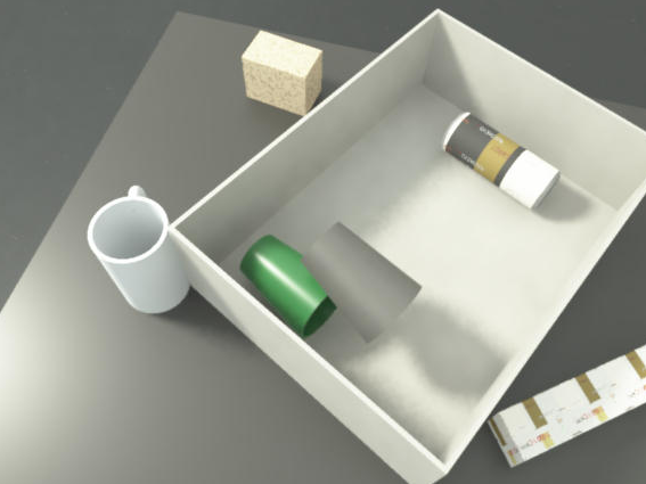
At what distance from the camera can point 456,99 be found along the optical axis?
0.728 m

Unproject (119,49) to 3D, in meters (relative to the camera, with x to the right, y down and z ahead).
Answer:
(-0.680, -0.644, 1.940)

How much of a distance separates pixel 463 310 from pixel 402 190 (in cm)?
15.9

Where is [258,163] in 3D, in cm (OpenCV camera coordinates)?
(-6.2, -7.5, 55.0)

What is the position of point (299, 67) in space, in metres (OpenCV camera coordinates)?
(-0.028, -0.205, 0.674)

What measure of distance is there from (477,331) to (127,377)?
0.348 meters

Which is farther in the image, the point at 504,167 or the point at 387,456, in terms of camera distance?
the point at 504,167

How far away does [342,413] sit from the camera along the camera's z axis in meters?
0.521

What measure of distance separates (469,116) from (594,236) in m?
0.198

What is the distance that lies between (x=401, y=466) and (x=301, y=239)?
256 mm

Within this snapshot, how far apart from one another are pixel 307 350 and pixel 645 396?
0.321 meters

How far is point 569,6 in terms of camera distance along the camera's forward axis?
83.11 inches

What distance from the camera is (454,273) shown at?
2.037 ft

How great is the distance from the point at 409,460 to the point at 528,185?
0.328 m

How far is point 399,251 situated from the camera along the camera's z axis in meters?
0.633

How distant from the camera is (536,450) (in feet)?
1.640

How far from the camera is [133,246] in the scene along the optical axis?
1.945 feet

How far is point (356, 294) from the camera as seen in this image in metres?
0.487

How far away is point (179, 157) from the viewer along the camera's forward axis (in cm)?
69.2
